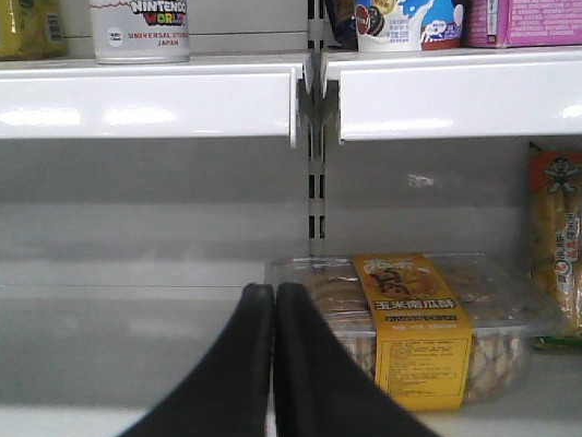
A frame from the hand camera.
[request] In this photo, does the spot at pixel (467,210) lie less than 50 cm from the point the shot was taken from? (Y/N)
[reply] N
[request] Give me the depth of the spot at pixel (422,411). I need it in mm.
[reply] 471 mm
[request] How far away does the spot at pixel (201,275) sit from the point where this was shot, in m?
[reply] 0.67 m
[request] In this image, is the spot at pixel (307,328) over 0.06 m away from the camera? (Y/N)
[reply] Y
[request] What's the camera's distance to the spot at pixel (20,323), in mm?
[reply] 646 mm
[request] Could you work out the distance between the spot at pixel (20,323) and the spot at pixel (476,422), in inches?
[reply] 20 in
